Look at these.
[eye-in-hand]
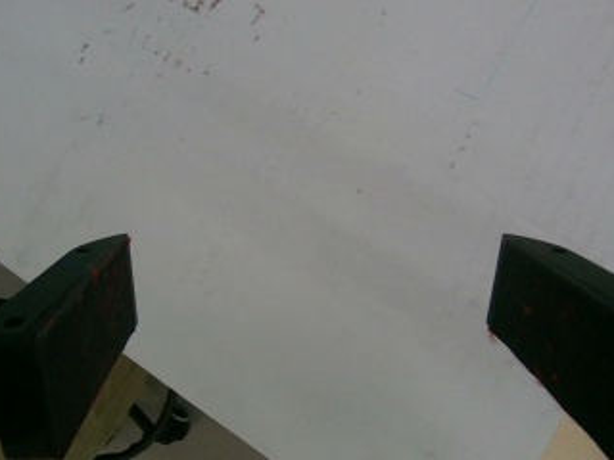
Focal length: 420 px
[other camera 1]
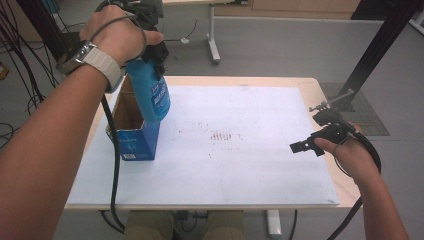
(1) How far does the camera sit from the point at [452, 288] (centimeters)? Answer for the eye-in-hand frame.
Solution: Roughly 26.2 cm
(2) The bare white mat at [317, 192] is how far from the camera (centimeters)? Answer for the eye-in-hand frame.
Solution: Roughly 27.9 cm
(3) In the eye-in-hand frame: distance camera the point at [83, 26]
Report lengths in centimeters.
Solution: Roughly 31.6 cm
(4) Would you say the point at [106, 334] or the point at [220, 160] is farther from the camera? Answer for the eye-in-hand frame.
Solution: The point at [220, 160]
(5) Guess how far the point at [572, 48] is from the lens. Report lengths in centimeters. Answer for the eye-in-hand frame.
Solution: Roughly 28.0 cm
